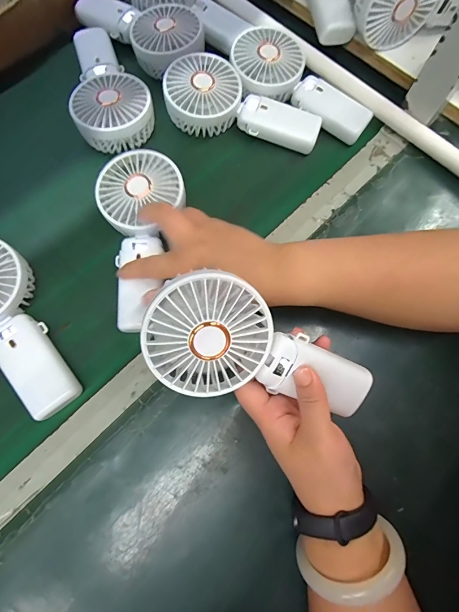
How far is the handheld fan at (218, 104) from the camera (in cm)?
39.0
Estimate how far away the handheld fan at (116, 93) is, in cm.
39.8
